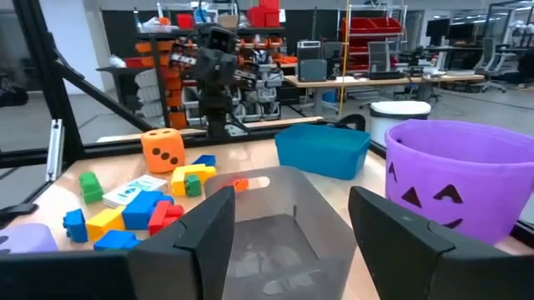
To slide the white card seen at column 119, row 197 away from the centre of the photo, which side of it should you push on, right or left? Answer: right
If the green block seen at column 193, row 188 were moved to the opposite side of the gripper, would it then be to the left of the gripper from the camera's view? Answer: no
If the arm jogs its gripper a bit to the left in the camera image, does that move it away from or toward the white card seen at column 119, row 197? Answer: toward
